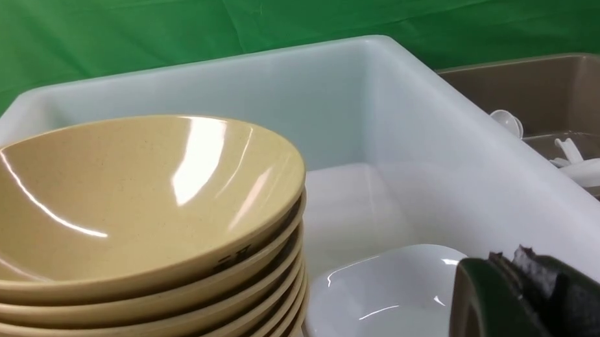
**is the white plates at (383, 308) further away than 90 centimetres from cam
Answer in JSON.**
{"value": false}

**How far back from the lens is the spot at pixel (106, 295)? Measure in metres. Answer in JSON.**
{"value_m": 0.267}

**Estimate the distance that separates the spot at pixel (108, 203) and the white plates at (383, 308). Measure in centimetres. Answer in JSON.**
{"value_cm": 21.2}

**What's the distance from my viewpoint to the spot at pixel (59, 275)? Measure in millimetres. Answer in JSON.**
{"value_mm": 381}

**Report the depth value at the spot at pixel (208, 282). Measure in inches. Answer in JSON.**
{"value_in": 11.2}

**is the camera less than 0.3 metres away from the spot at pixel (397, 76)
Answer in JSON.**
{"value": false}

